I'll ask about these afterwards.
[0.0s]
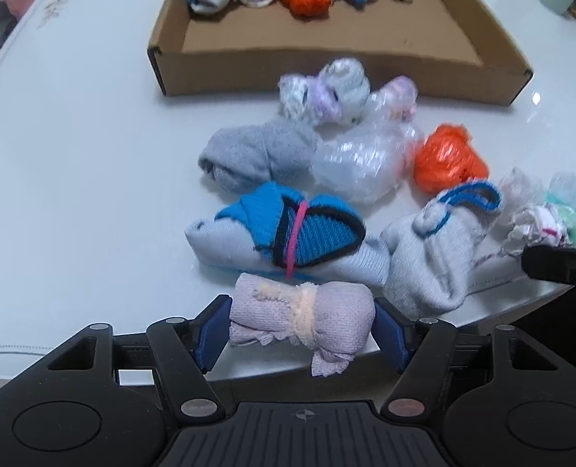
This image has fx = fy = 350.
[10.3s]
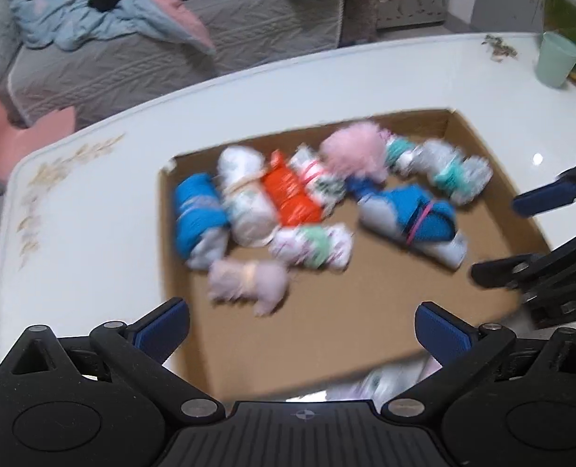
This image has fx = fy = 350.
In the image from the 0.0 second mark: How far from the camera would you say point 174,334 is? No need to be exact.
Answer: That's 9 cm.
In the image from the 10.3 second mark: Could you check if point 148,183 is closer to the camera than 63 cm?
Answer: Yep
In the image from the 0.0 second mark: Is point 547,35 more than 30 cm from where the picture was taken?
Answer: Yep
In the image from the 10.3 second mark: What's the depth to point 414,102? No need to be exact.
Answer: Estimated at 42 cm.
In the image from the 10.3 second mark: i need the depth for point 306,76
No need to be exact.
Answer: It's about 45 cm away.
